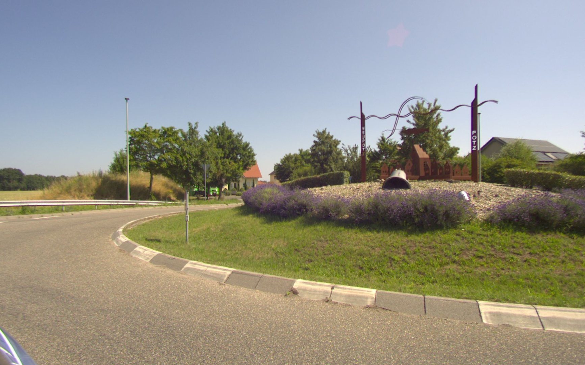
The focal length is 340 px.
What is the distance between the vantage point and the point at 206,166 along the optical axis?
36512mm

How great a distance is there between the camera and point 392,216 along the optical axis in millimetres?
7350

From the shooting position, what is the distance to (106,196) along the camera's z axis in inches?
1232

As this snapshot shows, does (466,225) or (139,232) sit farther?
(139,232)

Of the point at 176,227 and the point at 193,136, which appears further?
the point at 193,136

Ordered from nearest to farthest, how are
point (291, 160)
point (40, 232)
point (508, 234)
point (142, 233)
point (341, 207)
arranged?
point (508, 234), point (341, 207), point (142, 233), point (40, 232), point (291, 160)

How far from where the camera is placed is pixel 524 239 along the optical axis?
256 inches

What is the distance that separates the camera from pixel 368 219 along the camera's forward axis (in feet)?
25.0

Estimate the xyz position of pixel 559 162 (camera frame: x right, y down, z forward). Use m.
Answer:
(29.58, -2.23, 39.04)

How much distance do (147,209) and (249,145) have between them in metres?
23.2

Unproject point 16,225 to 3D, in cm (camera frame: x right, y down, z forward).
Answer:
(-1150, 174, 1357)

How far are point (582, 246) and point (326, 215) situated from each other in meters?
4.80

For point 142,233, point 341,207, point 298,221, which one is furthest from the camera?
point 142,233

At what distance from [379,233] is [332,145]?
47.0 meters

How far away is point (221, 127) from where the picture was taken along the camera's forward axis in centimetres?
4691

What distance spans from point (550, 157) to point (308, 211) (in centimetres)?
5026

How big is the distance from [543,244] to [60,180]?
35.0 meters

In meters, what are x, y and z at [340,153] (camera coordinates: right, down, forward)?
(7.65, -4.48, 54.29)

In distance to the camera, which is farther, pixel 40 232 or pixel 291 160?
pixel 291 160

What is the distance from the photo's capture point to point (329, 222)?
8353 millimetres

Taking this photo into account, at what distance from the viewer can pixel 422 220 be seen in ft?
23.6

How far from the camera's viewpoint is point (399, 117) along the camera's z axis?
14.1 meters

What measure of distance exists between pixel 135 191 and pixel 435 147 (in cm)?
3214
